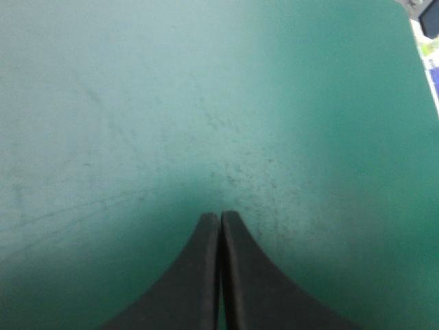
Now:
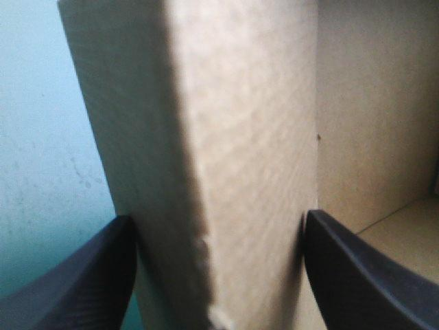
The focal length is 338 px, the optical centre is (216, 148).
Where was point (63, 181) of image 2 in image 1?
[196, 126]
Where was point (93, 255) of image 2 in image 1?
on the gripper
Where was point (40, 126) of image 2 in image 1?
[172, 65]
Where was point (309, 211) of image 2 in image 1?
on the gripper
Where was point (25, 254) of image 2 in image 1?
[174, 196]
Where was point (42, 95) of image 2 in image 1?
[171, 31]
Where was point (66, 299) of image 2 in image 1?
on the gripper
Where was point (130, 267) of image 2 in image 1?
on the gripper
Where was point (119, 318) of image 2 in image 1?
on the gripper
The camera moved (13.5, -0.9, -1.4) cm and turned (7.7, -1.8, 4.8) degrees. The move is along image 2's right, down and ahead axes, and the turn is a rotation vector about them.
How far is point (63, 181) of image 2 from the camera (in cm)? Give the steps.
Same point in image 1: (196, 126)
Lens distortion: small
Corrected for the turn = (196, 126) rotated by (-7.7, 1.8, -4.8) degrees = (207, 173)
Parallax in x = 207 - 63 = 144 px
Pixels from centre = 207 - 216 = -9 px
Depth = (focal length * move right - pixels from centre * move ahead) / parallax = (338 * 13.5 - (-9) * (-1.4)) / 144 = (4563 - 12.6) / 144 = 4550.4 / 144 = 31.6 cm
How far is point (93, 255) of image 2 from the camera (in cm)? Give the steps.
Same point in image 1: it moves with the camera, so can't triangulate
Depth by eye ≈ 8.8 cm
